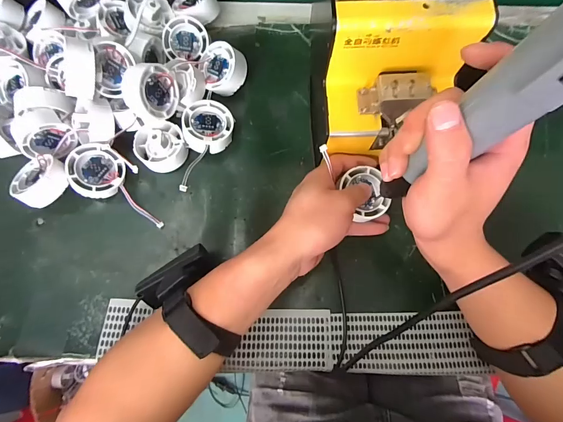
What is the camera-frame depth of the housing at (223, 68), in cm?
37.8
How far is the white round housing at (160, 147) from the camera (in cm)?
35.9
